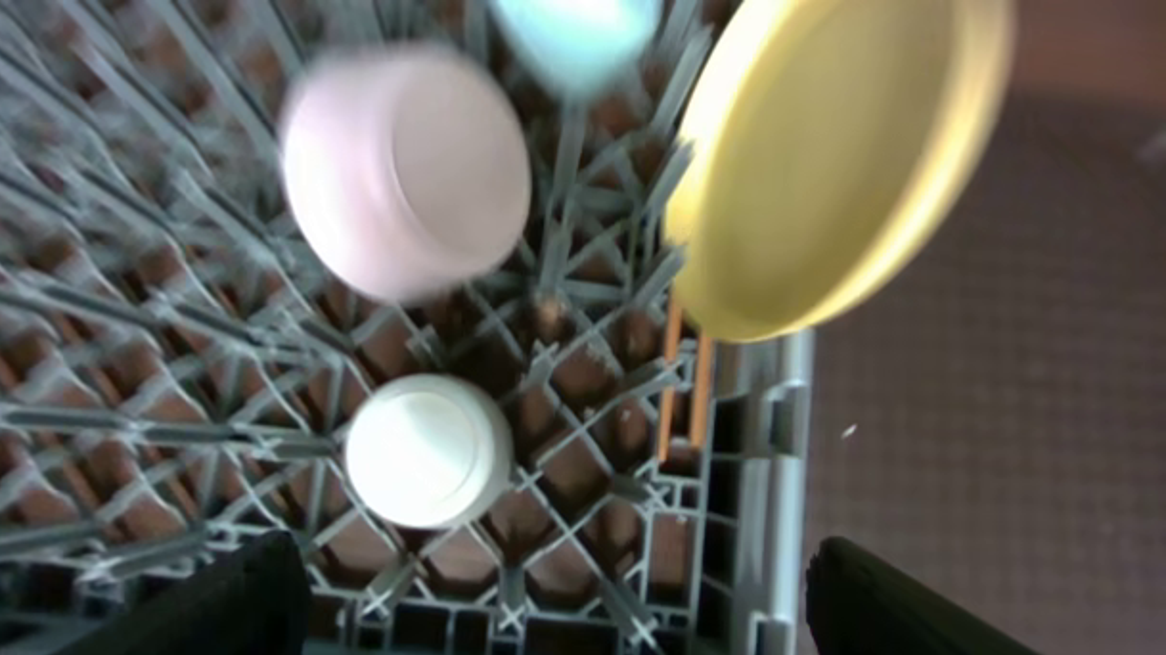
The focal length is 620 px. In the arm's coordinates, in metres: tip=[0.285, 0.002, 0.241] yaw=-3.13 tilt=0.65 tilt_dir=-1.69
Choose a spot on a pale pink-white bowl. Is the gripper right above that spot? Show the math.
Pale pink-white bowl: pixel (406, 173)
Going straight down, the gripper lands at: (511, 493)
Error right in the image ≈ -0.048 m
Error up in the image ≈ 0.131 m
Image right, in the arm's axes = (cos(yaw), sin(yaw)) = (cos(-3.13), sin(-3.13)) = (-1.000, -0.012)
Image up, in the arm's axes = (-sin(yaw), cos(yaw)) = (0.012, -1.000)
Move = error right · image right + error up · image up = -0.048 · (-1.000, -0.012) + 0.131 · (0.012, -1.000) = (0.050, -0.130) m
Goal = tip + move = (0.285, 0.002) + (0.050, -0.130) = (0.335, -0.128) m
Distance to move = √(0.050² + (-0.130)²) = 0.139 m
Lined up (within 0.02 m)? 0.139 ≥ 0.02, so no
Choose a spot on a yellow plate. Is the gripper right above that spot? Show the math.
Yellow plate: pixel (841, 112)
Going straight down, the gripper lands at: (511, 493)
Error right in the image ≈ 0.133 m
Error up in the image ≈ 0.163 m
Image right, in the arm's axes = (cos(yaw), sin(yaw)) = (cos(-3.13), sin(-3.13)) = (-1.000, -0.012)
Image up, in the arm's axes = (-sin(yaw), cos(yaw)) = (0.012, -1.000)
Move = error right · image right + error up · image up = 0.133 · (-1.000, -0.012) + 0.163 · (0.012, -1.000) = (-0.131, -0.165) m
Goal = tip + move = (0.285, 0.002) + (-0.131, -0.165) = (0.154, -0.163) m
Distance to move = √((-0.131)² + (-0.165)²) = 0.211 m
Lined up (within 0.02 m)? 0.211 ≥ 0.02, so no
